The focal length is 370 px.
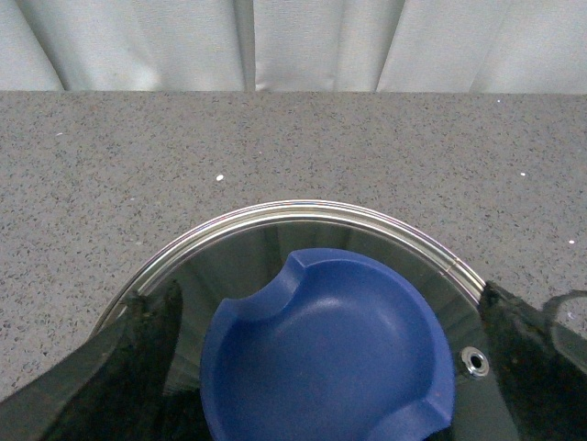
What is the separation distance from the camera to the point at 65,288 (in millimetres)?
238

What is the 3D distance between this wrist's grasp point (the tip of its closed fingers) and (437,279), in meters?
0.068

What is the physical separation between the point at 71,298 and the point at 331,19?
0.962 feet

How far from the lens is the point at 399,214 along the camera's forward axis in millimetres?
280

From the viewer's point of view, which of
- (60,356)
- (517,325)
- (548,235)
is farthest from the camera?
(548,235)

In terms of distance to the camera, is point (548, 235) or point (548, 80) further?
point (548, 80)

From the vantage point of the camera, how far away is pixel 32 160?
30.6cm

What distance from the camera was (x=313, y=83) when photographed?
36.3 centimetres

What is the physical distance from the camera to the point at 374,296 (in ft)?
0.317

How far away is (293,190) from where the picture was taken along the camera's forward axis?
29.1cm

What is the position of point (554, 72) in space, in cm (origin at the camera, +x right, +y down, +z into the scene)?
(25.9, -15.2, 35.9)

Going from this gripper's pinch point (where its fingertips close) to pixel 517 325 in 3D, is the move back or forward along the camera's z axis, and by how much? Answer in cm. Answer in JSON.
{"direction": "back", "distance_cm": 1.8}

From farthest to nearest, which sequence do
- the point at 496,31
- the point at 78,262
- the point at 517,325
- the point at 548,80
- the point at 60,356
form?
the point at 548,80, the point at 496,31, the point at 78,262, the point at 60,356, the point at 517,325

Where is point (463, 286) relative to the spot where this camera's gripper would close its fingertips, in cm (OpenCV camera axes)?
(5.8, 0.2, 4.1)

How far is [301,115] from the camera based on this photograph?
346 mm

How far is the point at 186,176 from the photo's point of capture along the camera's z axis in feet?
0.977

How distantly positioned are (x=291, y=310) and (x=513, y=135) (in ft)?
1.102

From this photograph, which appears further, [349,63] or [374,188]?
[349,63]

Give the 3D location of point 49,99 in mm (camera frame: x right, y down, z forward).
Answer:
(-237, -123, 353)

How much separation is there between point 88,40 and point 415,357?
387mm

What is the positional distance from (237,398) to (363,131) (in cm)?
29.1

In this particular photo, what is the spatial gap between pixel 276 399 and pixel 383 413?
0.082ft

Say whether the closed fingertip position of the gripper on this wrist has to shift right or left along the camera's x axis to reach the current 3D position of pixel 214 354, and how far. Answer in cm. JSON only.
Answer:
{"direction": "left", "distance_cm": 2.8}

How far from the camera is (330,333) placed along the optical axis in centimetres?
9.5

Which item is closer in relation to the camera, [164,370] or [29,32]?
[164,370]

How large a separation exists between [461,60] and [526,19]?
5.9 cm

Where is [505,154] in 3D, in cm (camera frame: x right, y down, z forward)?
(19.0, -6.4, 32.4)
